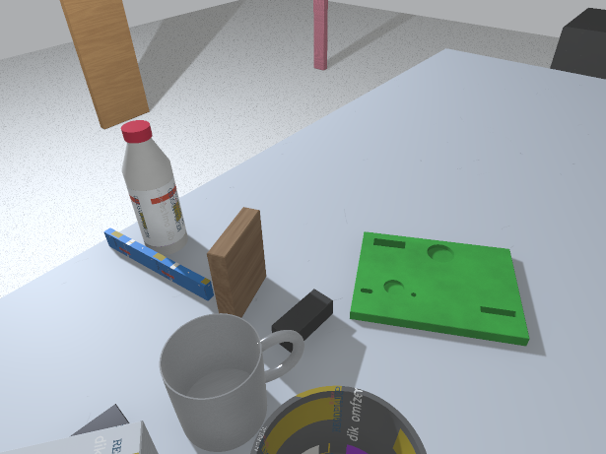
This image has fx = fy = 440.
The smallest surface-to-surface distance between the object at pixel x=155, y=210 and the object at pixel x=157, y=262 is 0.010 metres.
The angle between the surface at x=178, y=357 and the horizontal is 89°.
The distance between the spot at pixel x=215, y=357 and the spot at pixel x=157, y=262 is 0.160 metres.
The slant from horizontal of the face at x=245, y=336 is 90°.
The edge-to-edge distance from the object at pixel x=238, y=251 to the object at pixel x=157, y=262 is 0.025 metres.
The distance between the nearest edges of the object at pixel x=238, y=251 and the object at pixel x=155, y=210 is 0.104 metres.
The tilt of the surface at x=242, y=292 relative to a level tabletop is 90°.
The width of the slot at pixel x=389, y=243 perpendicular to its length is 0.013 metres.
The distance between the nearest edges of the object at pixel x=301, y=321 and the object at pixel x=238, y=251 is 0.042 metres.
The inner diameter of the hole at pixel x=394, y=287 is 0.023 metres.
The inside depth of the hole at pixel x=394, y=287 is 0.004 metres.
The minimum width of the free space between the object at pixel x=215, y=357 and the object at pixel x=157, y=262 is 0.093 metres.
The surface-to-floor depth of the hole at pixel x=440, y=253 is 0.005 metres.
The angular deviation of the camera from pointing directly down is 51°.
